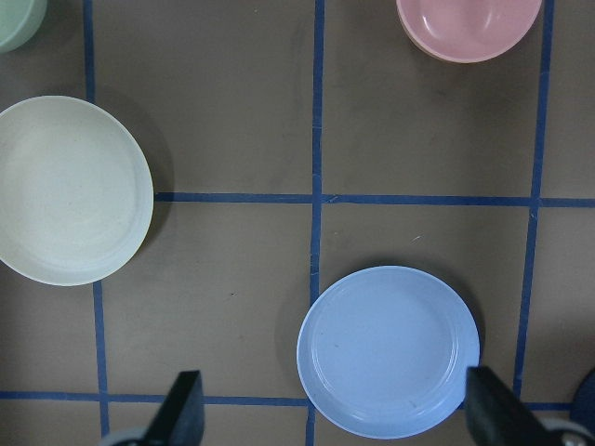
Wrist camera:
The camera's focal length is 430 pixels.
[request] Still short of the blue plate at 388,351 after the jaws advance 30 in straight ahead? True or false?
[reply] False.
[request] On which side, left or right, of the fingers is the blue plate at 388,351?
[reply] I'd say right.
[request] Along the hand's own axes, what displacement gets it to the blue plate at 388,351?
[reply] You'd move 3.5 in right, 4.9 in down and 12.7 in forward.
